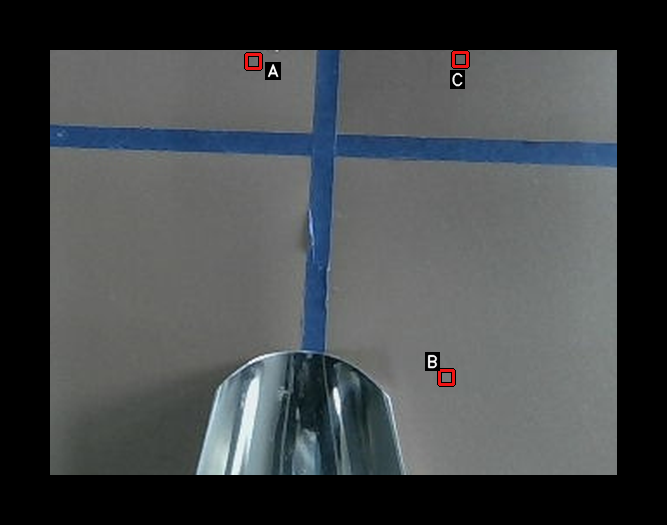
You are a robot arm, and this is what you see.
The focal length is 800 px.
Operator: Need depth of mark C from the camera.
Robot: About 346 mm
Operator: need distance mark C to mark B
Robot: About 136 mm
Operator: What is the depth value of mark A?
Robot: About 346 mm
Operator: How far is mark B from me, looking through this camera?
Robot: About 347 mm
